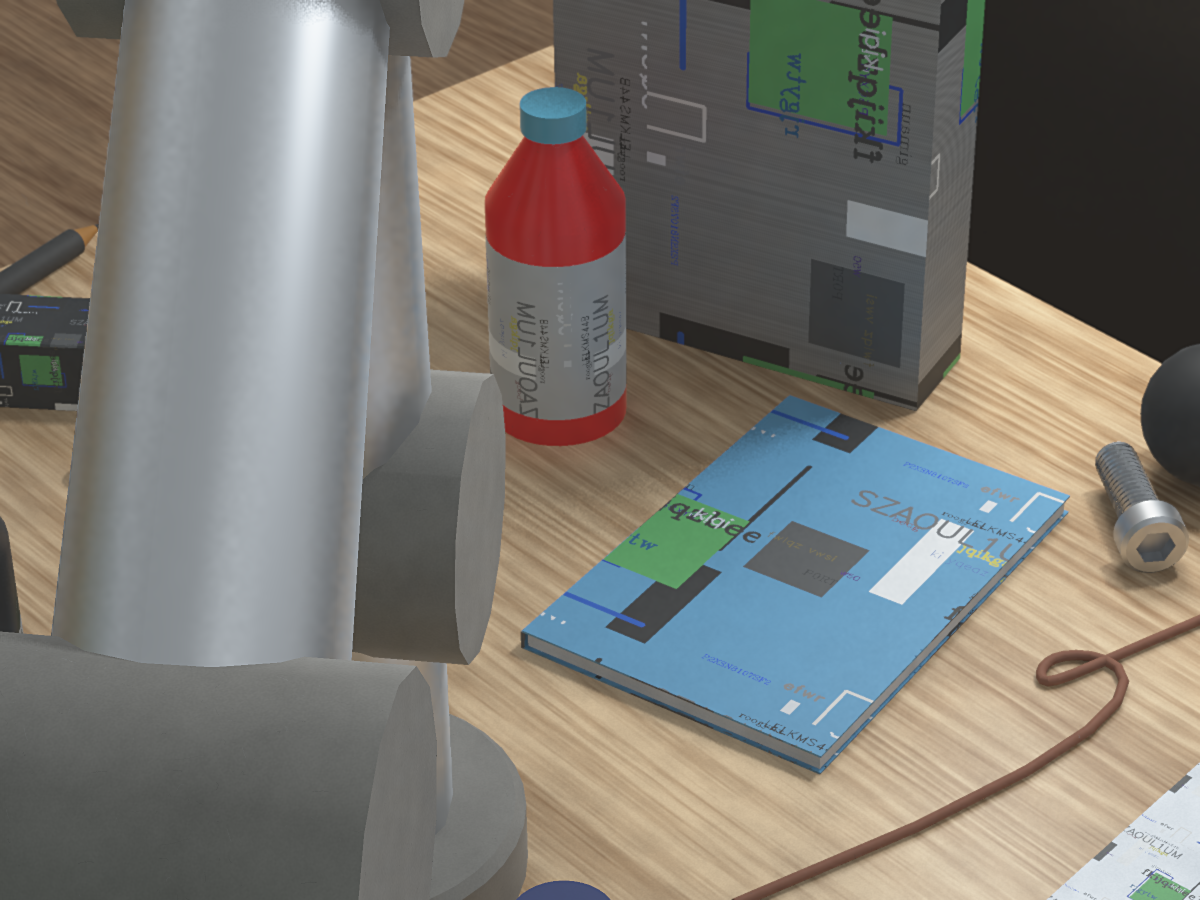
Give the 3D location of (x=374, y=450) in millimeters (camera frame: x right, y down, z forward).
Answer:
(-77, 0, 1043)

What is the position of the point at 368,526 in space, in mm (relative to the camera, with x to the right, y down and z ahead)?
(-79, 26, 1046)

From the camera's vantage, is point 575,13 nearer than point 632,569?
No

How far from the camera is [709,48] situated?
1.412 meters

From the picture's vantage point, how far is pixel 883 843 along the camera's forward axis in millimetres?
1205

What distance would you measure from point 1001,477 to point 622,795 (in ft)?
0.891

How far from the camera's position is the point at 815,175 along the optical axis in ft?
4.657

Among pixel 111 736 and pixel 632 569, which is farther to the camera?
pixel 632 569

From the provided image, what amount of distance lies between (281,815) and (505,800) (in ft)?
1.487

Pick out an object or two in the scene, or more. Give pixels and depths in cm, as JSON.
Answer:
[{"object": "book", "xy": [798, 581], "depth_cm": 133.5}]

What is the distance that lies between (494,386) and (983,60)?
79.1 cm

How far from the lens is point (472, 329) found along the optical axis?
1527 millimetres

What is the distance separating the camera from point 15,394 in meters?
1.466

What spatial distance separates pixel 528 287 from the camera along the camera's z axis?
4.572ft

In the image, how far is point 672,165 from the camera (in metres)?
1.458

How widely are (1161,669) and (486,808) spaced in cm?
31.1

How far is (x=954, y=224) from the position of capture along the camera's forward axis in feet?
4.712

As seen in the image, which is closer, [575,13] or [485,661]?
[485,661]
